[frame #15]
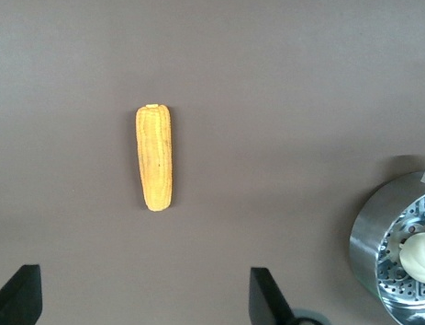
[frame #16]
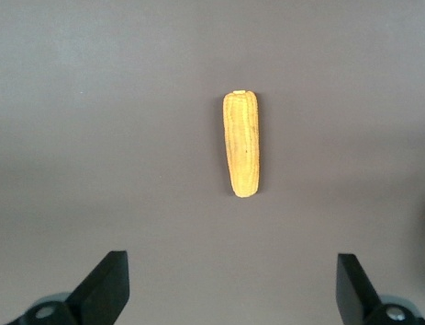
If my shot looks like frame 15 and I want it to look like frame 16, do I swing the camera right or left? Left.
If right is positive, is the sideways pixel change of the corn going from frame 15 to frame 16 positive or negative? Positive.
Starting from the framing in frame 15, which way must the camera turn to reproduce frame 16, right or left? Left.
